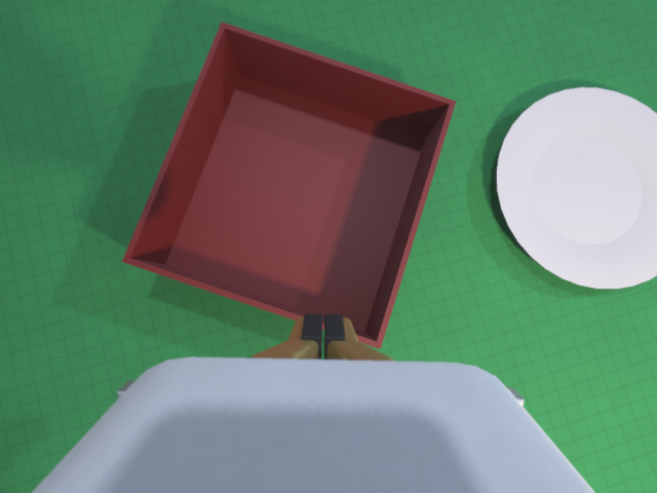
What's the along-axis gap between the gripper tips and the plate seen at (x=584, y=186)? roughly 18.6cm
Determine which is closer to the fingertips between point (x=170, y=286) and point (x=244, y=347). point (x=244, y=347)
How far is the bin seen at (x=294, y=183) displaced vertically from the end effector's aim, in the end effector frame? up by 5.6cm
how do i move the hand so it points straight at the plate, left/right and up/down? right by 22.7cm, up by 5.3cm
